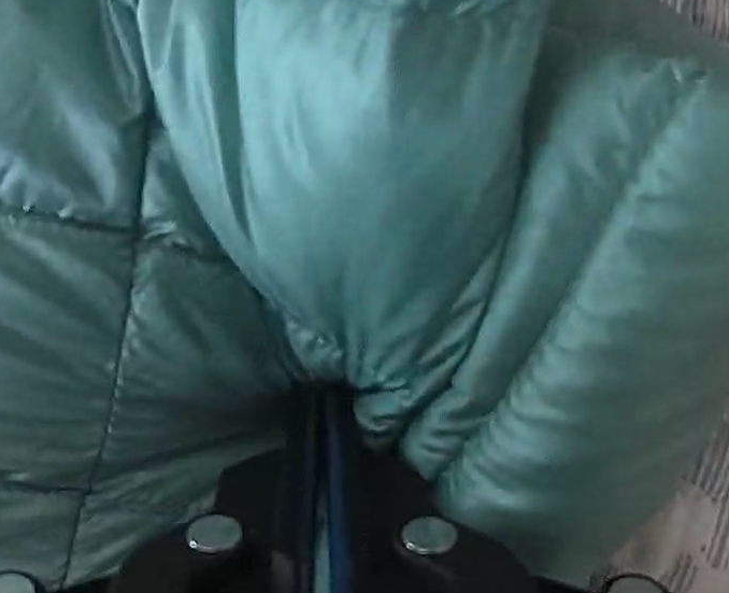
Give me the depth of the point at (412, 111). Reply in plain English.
In camera coordinates, the point at (412, 111) has a depth of 74 millimeters.

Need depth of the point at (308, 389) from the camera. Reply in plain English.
The camera sees the point at (308, 389) at a depth of 109 millimeters.

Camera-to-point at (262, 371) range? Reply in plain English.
The z-distance from the camera to the point at (262, 371) is 109 millimeters.

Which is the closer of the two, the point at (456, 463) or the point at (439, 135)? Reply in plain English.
Of the two, the point at (456, 463) and the point at (439, 135), the one nearest the camera is the point at (439, 135).

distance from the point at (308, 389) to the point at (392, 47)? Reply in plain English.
From the point at (308, 389) to the point at (392, 47) it is 58 millimeters.

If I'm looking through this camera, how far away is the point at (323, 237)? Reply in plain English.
The camera depth at the point at (323, 237) is 86 millimeters.

